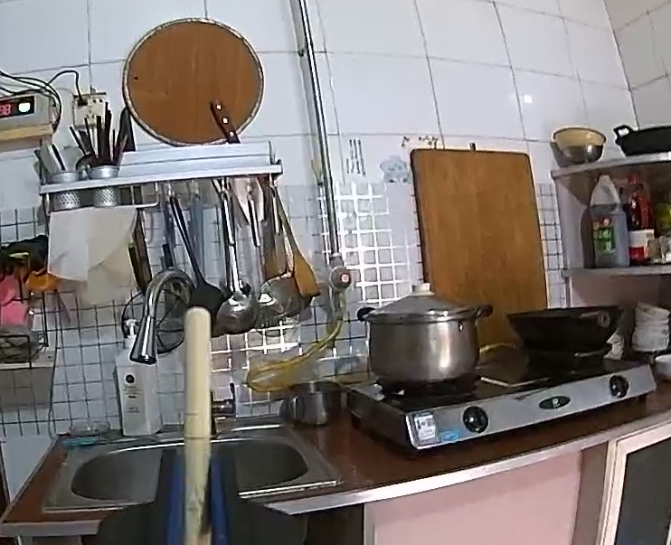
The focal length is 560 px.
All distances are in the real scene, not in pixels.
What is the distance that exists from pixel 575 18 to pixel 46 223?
1983 millimetres

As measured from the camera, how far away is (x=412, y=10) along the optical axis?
1623 millimetres

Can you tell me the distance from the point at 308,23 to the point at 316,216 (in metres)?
0.57

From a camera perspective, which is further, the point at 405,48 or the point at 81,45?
the point at 405,48

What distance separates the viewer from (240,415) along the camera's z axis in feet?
4.33

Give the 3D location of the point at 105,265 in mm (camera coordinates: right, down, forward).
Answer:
(-515, -21, 1180)

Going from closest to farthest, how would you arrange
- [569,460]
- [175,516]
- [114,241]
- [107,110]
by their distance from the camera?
[175,516]
[569,460]
[114,241]
[107,110]

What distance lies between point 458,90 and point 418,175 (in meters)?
0.34

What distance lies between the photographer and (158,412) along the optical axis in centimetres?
126.9

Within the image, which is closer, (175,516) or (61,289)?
(175,516)

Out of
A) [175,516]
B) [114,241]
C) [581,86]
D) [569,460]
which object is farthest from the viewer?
[581,86]

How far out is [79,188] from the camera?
1206 millimetres

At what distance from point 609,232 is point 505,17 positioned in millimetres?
789

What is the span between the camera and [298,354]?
1.41 meters

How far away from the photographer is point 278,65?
1469 mm

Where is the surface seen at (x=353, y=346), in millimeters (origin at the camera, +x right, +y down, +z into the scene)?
(48, 192, 1460)

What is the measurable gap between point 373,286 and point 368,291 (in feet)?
0.07

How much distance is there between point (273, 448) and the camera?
3.704 feet

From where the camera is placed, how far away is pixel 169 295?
122.4 cm

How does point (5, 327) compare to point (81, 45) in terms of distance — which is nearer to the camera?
point (5, 327)

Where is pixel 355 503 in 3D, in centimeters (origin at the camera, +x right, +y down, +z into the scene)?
(4.9, 39.1, 90.2)

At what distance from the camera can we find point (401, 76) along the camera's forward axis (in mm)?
1588

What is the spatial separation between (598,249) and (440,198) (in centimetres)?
55.5
